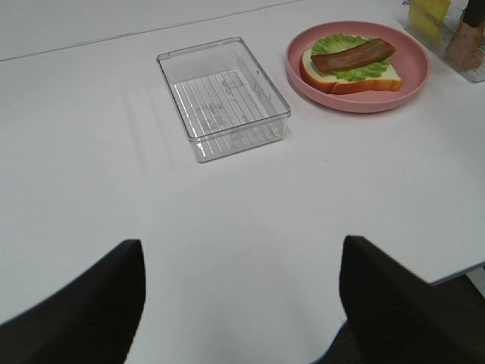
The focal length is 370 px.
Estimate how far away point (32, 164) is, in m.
0.479
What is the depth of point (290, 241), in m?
0.399
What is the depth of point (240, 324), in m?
0.344
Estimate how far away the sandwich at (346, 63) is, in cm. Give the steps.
True span ≈ 13.2 cm
Opposite edges: (300, 63), (391, 63)
Span in pixels = 391 - 300 = 91 px
Distance from the camera = focal length · true span / span in pixels = 370 · 13.2 / 91 = 53.7 cm
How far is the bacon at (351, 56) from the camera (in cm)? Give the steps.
True span ≈ 12.3 cm
Opposite edges: (316, 66), (392, 46)
Span in pixels = √((392 - 316)² + (66 - 46)²) = 79 px
Distance from the camera = focal length · true span / span in pixels = 370 · 12.3 / 79 = 57.6 cm
